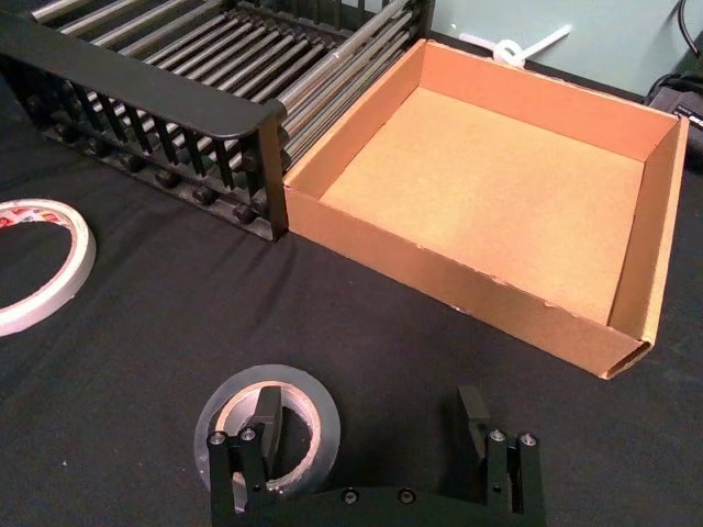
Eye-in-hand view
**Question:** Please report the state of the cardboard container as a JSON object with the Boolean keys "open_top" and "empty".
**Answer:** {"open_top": true, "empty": true}

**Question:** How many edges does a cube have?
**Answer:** A cube has twelve edges.

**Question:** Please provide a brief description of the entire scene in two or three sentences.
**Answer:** A cardboard container rests on a dark cloth surface beside a black frame fitted with rows of metallic rods. Two rolls of tape lie on the cloth, one at the left edge and one near the bottom. The black jaws of a gripper are visible at the bottom of the view.

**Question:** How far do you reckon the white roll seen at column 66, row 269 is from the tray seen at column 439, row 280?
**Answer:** About 20cm.

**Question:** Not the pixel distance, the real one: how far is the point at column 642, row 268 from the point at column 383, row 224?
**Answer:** About 15cm.

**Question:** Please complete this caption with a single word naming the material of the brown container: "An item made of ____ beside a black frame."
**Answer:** Cardboard

